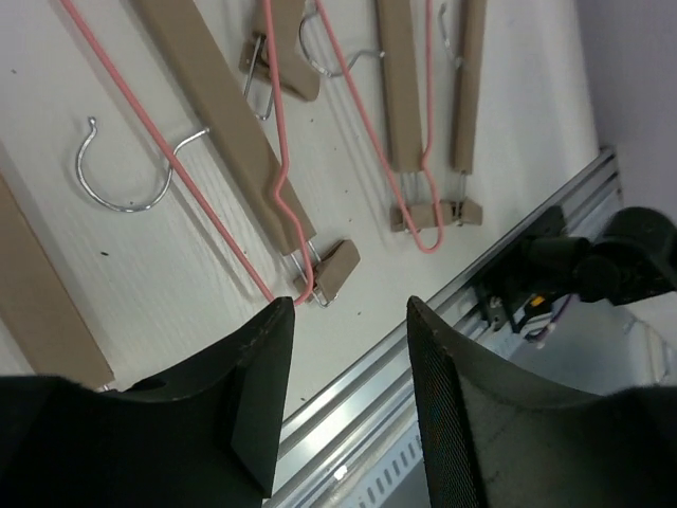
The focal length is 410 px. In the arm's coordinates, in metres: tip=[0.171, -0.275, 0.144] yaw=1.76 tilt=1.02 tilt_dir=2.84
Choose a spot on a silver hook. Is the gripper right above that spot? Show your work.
Silver hook: pixel (361, 53)
Going straight down, the gripper lands at: (214, 282)
Offset right in the image ≈ 0.114 m
Offset up in the image ≈ 0.172 m
Image right, in the arm's axes = (cos(yaw), sin(yaw)) = (cos(1.76), sin(1.76)) = (-0.188, 0.982)
Image up, in the arm's axes = (-sin(yaw), cos(yaw)) = (-0.982, -0.188)
Move = offset right × image right + offset up × image up = 0.114 × (-0.188, 0.982) + 0.172 × (-0.982, -0.188) = (-0.190, 0.080) m
New position = tip + move = (0.171, -0.275) + (-0.190, 0.080) = (-0.019, -0.195) m
Distance to move = √((-0.190)² + 0.080²) = 0.206 m
Lined up (within 0.02 m)? 0.206 ≥ 0.02, so no
